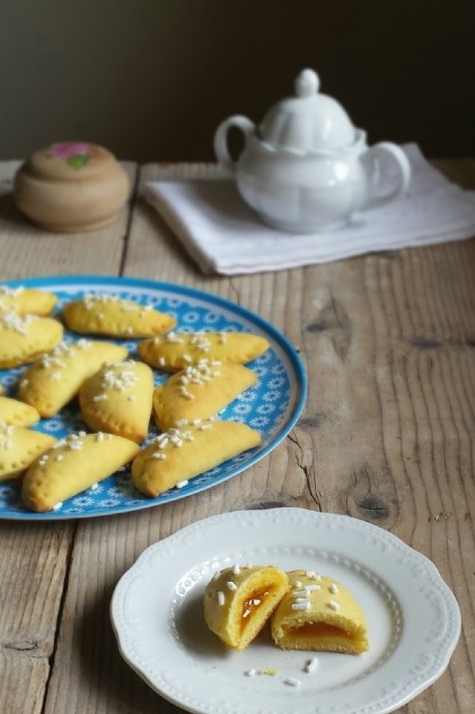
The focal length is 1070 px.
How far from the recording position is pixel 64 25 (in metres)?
2.24

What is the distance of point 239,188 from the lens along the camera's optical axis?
57.8 inches

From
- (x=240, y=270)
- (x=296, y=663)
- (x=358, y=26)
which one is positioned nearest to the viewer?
(x=296, y=663)

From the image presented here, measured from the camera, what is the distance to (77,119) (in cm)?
235

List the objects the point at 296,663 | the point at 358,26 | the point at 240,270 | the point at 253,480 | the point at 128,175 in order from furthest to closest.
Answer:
the point at 358,26 → the point at 128,175 → the point at 240,270 → the point at 253,480 → the point at 296,663

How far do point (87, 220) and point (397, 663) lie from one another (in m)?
0.90

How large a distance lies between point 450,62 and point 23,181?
3.75ft

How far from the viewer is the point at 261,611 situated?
765 mm

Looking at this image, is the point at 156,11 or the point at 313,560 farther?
the point at 156,11

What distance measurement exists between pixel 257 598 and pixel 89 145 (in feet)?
3.00

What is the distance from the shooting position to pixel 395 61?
2252mm

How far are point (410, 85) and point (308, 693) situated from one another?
1.78 metres

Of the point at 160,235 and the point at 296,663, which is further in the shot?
the point at 160,235

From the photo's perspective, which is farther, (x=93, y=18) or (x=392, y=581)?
(x=93, y=18)

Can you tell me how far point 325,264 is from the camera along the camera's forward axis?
1.40m

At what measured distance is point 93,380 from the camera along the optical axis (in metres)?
1.08

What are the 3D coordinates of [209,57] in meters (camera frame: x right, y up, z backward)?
(-0.06, 0.63, -2.27)

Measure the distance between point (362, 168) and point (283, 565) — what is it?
73 centimetres

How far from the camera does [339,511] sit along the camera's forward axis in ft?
3.04

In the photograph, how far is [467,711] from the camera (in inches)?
28.3

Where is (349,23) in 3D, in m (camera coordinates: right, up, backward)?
(0.23, 0.68, -2.21)

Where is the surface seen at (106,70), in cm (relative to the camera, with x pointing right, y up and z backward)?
(-28, 61, -229)

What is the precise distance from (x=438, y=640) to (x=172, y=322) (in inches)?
22.2
